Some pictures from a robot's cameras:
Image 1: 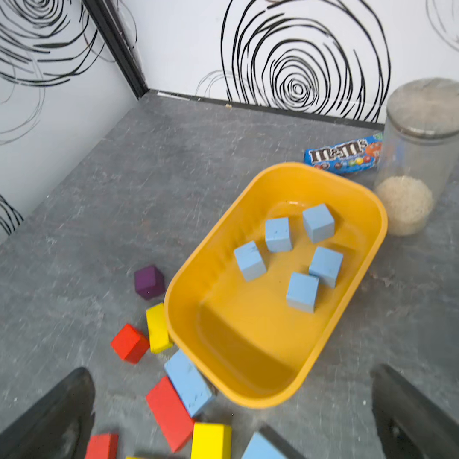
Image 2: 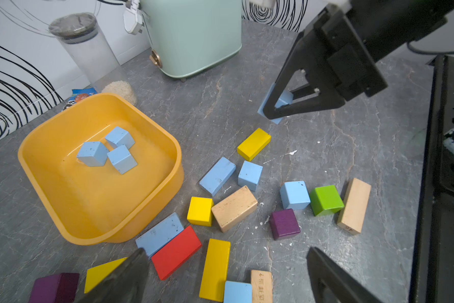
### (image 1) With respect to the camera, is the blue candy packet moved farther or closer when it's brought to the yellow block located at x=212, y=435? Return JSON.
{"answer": "closer"}

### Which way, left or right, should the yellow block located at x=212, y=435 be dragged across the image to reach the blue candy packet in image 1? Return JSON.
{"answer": "right"}

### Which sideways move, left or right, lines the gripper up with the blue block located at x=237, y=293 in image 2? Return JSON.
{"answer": "right"}

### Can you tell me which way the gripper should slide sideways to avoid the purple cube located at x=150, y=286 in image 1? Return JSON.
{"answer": "right"}

